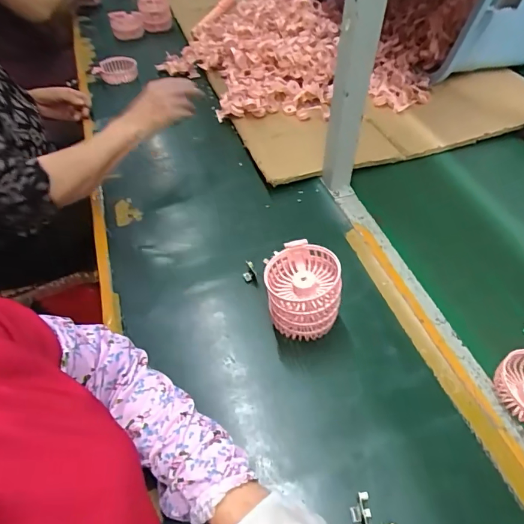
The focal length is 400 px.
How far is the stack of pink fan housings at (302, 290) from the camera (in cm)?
52.2
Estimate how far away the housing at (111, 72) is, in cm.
89.7
